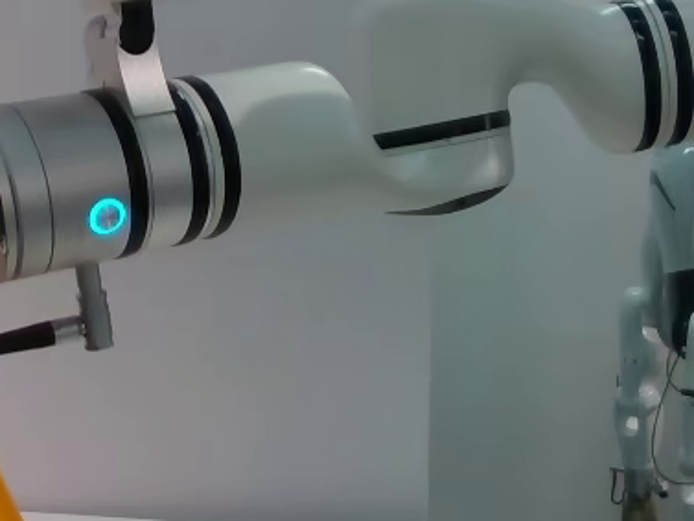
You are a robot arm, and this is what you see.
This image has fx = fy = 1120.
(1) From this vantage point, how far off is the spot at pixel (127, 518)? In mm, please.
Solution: 829 mm.
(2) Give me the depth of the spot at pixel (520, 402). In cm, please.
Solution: 275.4 cm.
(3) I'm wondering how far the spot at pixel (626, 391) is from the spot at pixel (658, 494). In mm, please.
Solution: 224 mm.
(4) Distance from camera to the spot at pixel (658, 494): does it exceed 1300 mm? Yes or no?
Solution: Yes.
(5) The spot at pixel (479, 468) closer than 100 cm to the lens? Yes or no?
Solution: No.
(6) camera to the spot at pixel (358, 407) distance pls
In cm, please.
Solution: 84.4 cm.
